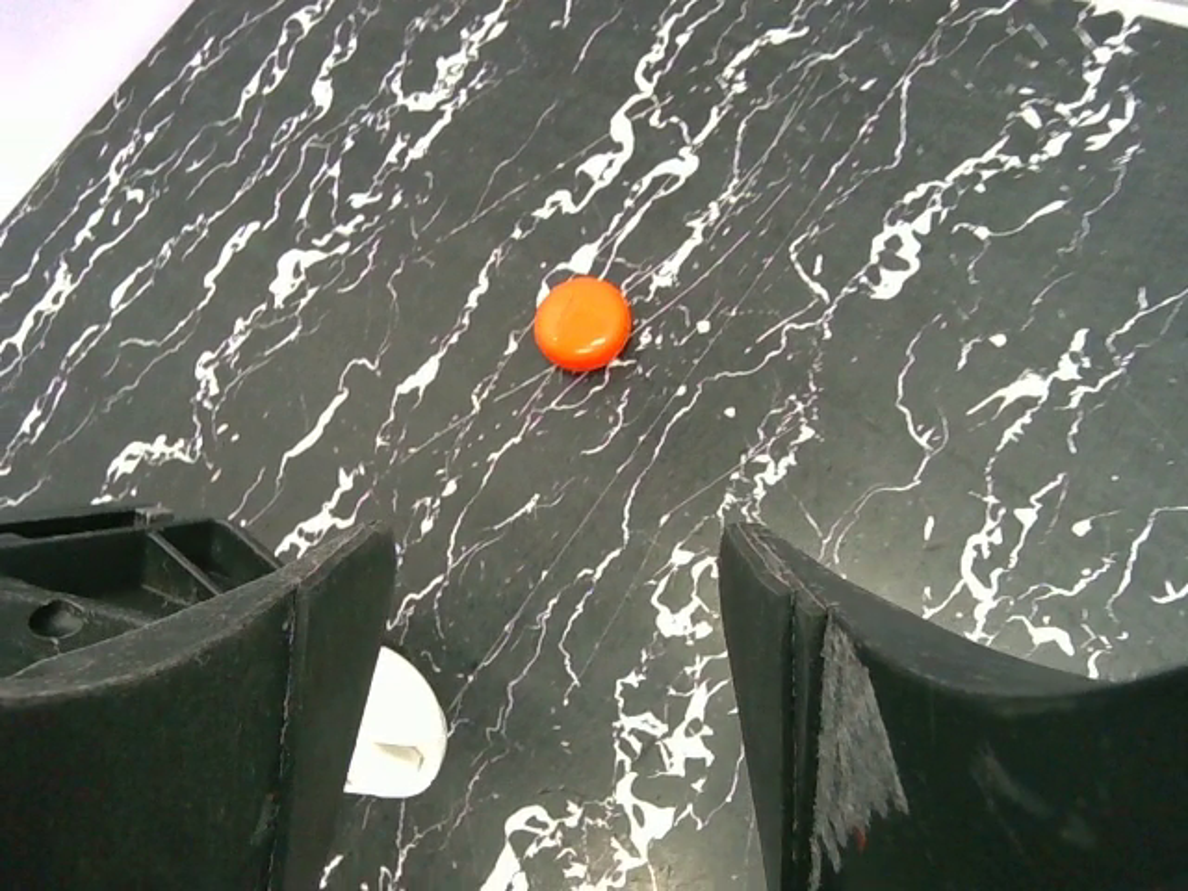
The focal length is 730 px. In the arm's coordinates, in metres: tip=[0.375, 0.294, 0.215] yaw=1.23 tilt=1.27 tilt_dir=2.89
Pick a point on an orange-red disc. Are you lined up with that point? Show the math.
Orange-red disc: at (583, 316)
Spot straight below the gripper: (685, 643)
Error right in the image ≈ -0.039 m
Error up in the image ≈ 0.157 m
Image right, in the arm's axes = (cos(yaw), sin(yaw)) = (cos(1.23), sin(1.23)) = (0.334, 0.942)
Image up, in the arm's axes = (-sin(yaw), cos(yaw)) = (-0.942, 0.334)
Move = error right × image right + error up × image up = -0.039 × (0.334, 0.942) + 0.157 × (-0.942, 0.334) = (-0.161, 0.016) m
Goal = tip + move = (0.375, 0.294) + (-0.161, 0.016) = (0.214, 0.310) m
Distance to move = √((-0.161)² + 0.016²) = 0.162 m
Lined up (within 0.02 m)? 0.162 ≥ 0.02, so no
